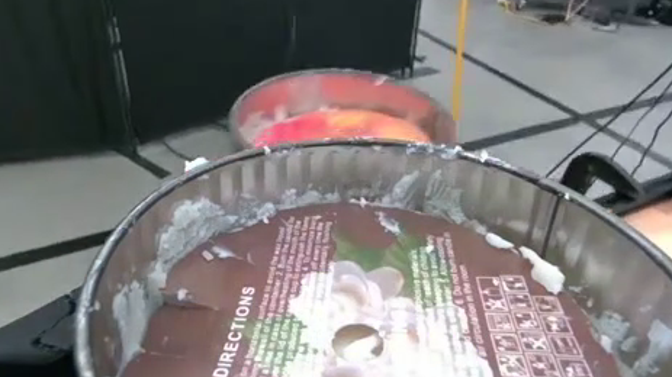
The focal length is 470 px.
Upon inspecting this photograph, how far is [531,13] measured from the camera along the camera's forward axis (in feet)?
13.291

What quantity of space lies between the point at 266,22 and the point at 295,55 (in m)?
0.244

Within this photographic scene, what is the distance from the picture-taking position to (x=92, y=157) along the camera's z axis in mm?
1965

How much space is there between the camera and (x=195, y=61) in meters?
1.970

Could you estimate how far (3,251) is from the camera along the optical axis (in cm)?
150.1

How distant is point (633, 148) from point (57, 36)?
8.569ft

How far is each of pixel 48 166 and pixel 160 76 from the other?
617mm

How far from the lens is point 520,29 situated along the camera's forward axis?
3.729 m

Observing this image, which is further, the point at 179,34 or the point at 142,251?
the point at 179,34

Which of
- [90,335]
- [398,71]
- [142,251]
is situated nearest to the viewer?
[90,335]

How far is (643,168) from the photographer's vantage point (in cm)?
224.4

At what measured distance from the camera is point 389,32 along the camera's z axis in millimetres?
2517

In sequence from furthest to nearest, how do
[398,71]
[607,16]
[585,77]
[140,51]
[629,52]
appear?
[607,16] → [629,52] → [585,77] → [398,71] → [140,51]

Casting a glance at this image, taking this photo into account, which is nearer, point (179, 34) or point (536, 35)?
point (179, 34)

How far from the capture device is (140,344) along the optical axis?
0.078 metres

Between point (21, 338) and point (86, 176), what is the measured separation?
6.728ft

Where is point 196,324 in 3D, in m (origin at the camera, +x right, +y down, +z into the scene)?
(-0.026, 0.025, 0.086)

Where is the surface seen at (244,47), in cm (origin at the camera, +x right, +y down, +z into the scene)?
(-41.7, -64.2, 207.6)

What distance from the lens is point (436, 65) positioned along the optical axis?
3.020 meters

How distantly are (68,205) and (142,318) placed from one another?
1.907 metres

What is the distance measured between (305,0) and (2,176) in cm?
151.6

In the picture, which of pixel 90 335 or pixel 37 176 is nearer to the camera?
pixel 90 335

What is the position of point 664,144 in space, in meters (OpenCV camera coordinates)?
(1.586, -0.220, 2.411)
